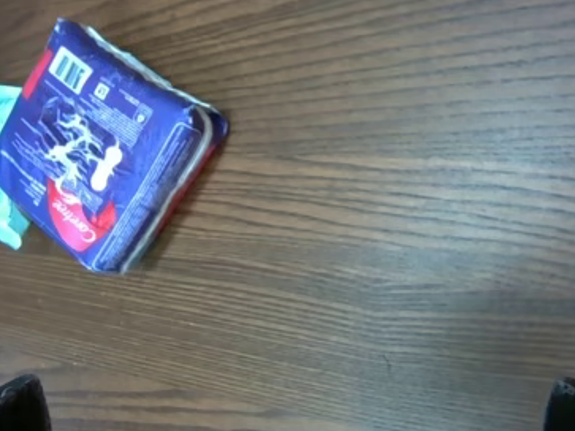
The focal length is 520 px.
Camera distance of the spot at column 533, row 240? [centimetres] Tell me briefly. It's about 28 centimetres away.
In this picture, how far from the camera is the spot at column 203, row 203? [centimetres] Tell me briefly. The spot at column 203, row 203 sits about 36 centimetres away.
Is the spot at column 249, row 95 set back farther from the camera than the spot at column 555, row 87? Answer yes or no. yes
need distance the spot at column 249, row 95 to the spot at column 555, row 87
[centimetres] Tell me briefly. approx 19 centimetres
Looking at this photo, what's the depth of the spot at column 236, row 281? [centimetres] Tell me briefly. It's 35 centimetres away.
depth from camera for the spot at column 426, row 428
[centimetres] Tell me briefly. About 29 centimetres from the camera.
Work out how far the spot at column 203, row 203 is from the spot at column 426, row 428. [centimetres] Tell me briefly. It comes to 20 centimetres.
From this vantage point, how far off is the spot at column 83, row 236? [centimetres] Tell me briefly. Close to 32 centimetres.
